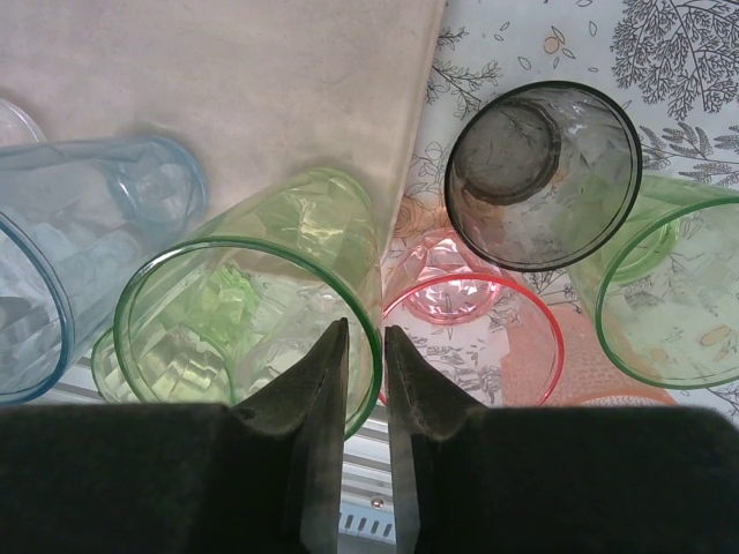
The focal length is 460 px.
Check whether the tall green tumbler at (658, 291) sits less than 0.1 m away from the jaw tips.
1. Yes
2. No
2
